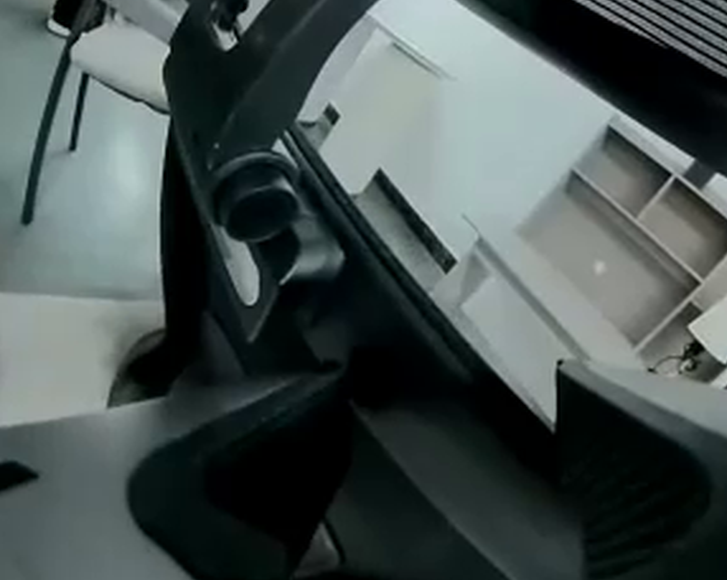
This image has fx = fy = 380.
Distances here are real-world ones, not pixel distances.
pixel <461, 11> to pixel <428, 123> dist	0.65 metres.
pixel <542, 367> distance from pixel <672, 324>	0.50 metres.
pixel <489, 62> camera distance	1.52 metres.
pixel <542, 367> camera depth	1.38 metres.
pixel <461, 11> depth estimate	1.60 metres.
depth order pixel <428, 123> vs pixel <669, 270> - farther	Pixel <428, 123>.
